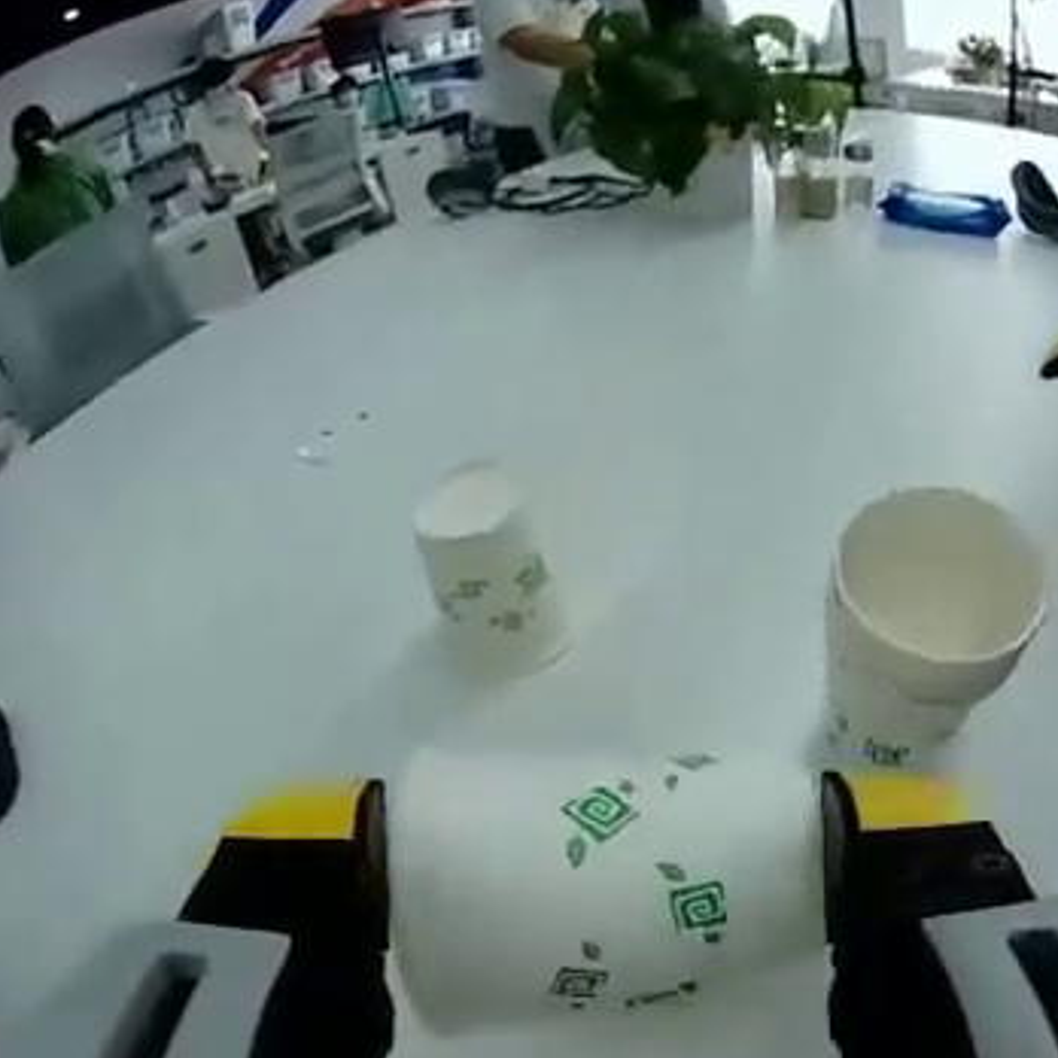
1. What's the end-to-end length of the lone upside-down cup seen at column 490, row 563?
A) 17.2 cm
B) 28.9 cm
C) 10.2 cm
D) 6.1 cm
C) 10.2 cm
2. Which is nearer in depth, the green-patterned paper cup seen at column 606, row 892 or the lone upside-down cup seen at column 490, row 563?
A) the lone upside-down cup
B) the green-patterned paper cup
B) the green-patterned paper cup
